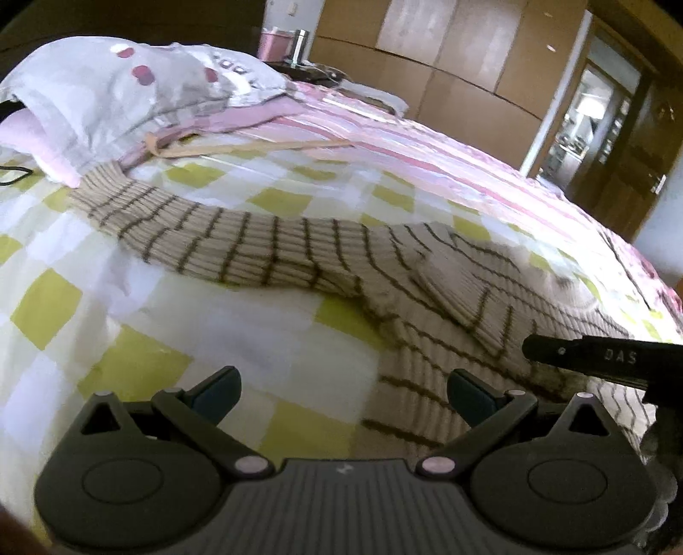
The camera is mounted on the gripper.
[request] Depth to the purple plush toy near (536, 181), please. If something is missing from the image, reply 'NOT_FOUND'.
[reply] NOT_FOUND
[request] Point to a bed, then give the depth in centimetres. If something is missing from the image, reply 'NOT_FOUND'.
[reply] (141, 308), 17.6 cm
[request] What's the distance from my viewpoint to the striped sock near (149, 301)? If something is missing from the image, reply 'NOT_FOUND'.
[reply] NOT_FOUND
[request] Which is nearer to us in this shot, the spot at (416, 313) or the spot at (402, 125)?
[reply] The spot at (416, 313)
[request] Assess if the spot at (547, 193) is at a larger distance from the camera than the beige ribbed sweater near (273, 252). If something is missing from the image, reply 'NOT_FOUND'.
[reply] Yes
[request] The spot at (383, 324) — depth?
[reply] Approx. 21.2 cm
